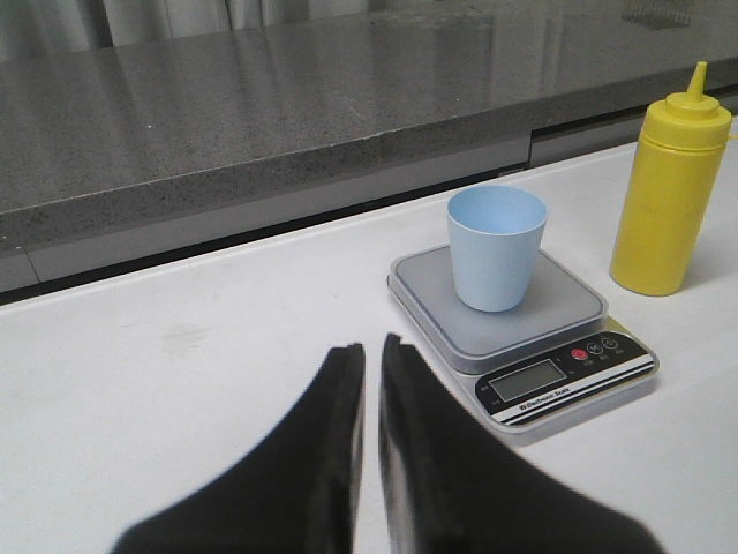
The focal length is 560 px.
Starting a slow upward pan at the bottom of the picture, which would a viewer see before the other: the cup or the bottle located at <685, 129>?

the cup

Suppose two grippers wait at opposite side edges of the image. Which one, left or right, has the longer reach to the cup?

left

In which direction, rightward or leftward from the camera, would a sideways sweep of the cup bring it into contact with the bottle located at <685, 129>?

rightward

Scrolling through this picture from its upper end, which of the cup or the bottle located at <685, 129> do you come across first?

the bottle

